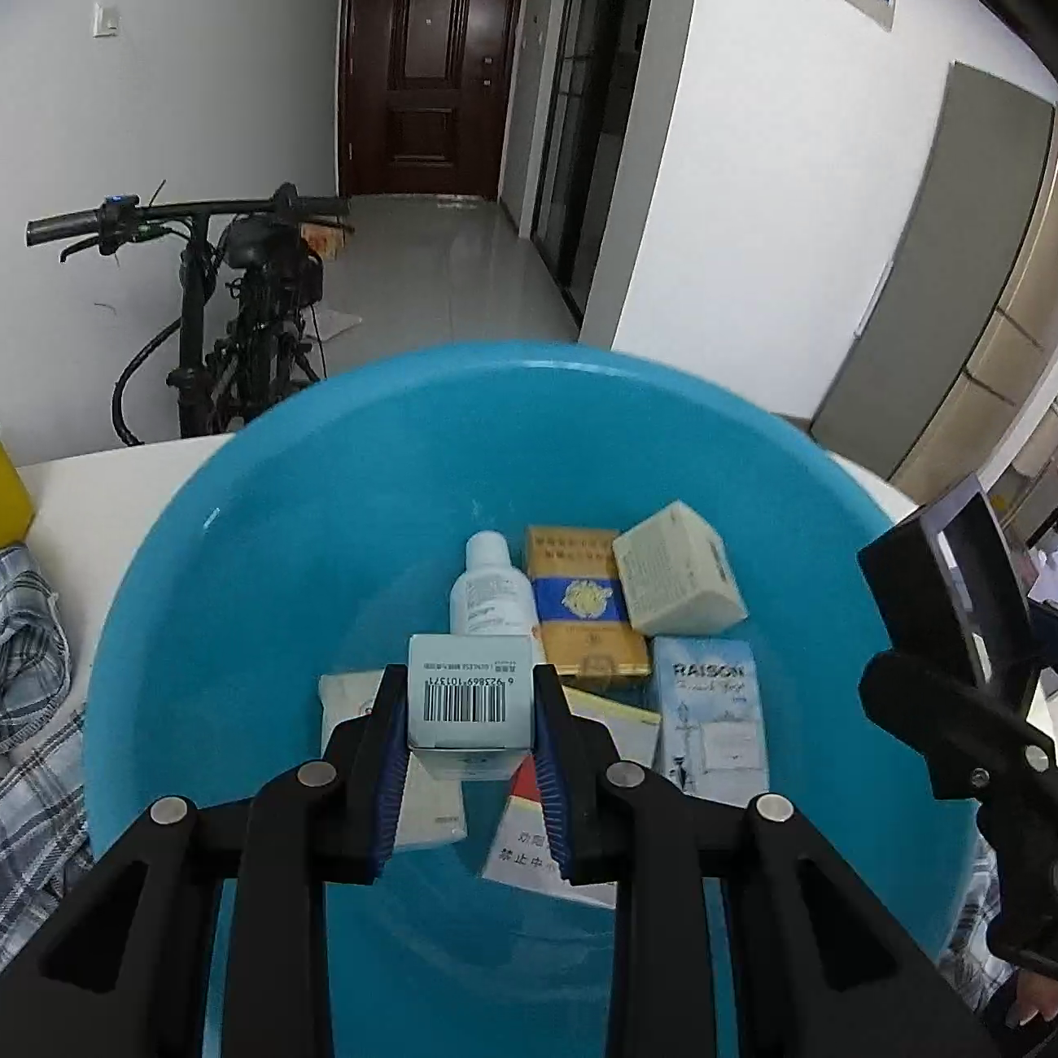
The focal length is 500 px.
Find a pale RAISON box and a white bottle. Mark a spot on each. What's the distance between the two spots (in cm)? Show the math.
Pale RAISON box: at (711, 717), depth ≈ 20.0 cm
White bottle: at (491, 591), depth ≈ 21.4 cm
Offset in the image plane ≈ 11.7 cm
Depth offset = 21.4 - 20.0 = 1.4 cm
Total distance = √(offset in the image plane² + depth offset²) = √(11.7² + 1.4²) = 11.8 cm
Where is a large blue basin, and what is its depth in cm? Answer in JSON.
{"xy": [276, 570], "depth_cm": 19.0}
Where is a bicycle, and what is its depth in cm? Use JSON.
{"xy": [243, 326], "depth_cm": 93.6}
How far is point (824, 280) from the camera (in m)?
1.14
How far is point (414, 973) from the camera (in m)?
0.14
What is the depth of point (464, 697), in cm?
10.5
